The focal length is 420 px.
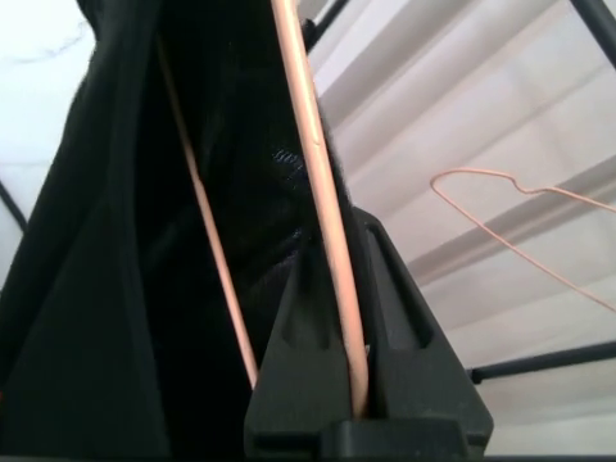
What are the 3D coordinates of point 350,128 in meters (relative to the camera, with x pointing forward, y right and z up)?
(1.319, 0.136, 0.324)

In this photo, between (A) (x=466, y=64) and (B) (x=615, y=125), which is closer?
(B) (x=615, y=125)

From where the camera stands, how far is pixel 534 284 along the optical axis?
935mm

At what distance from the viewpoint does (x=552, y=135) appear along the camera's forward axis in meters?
0.86

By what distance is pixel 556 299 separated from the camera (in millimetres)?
904

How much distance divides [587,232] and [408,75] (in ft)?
1.95

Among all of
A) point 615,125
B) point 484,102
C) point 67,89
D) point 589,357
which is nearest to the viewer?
point 589,357

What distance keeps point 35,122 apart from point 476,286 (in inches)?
50.06

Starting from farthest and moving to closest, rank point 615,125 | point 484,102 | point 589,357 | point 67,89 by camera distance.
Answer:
point 67,89 > point 484,102 > point 615,125 > point 589,357

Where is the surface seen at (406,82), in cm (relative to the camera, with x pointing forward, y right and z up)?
(113.5, 26.9, 40.6)

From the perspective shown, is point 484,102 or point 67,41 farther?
point 67,41

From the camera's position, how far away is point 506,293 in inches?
38.94

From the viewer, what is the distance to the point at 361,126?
1284 millimetres

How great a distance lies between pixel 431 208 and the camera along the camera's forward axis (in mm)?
1113

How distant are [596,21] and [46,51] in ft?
4.59

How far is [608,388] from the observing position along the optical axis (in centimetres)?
85.7

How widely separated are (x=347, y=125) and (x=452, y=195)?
0.44m

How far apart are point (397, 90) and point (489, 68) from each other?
276mm

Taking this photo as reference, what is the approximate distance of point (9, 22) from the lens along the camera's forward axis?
4.042ft

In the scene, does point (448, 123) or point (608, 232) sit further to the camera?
point (448, 123)

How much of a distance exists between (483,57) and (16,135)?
1.21 m

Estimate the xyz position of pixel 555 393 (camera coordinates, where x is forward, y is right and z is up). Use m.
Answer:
(0.944, 0.568, -0.373)

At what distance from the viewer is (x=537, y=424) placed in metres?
0.99
